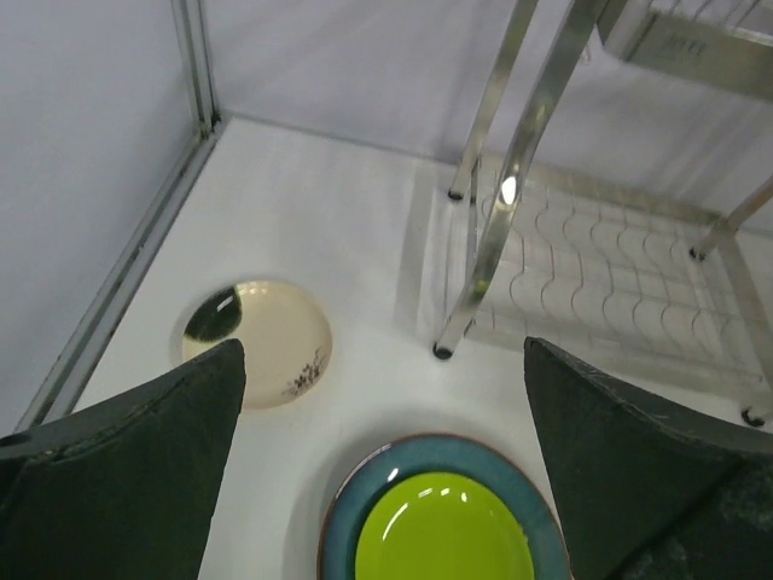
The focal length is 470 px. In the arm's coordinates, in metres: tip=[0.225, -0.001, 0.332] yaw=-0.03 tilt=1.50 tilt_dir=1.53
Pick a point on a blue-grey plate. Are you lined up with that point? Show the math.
Blue-grey plate: at (401, 459)
Spot straight below the gripper: (327, 522)
Error right in the image ≈ 0.064 m
Error up in the image ≈ 0.057 m
Image right, in the arm's axes = (cos(yaw), sin(yaw)) = (cos(-0.03), sin(-0.03)) = (1.000, -0.030)
Image up, in the arm's axes = (-sin(yaw), cos(yaw)) = (0.030, 1.000)
Move = error right × image right + error up × image up = 0.064 × (1.000, -0.030) + 0.057 × (0.030, 1.000) = (0.066, 0.055) m
Goal = tip + move = (0.225, -0.001) + (0.066, 0.055) = (0.291, 0.054) m
Length of the move = √(0.066² + 0.055²) = 0.086 m
Lined up (within 0.02 m)? 0.086 ≥ 0.02, so no
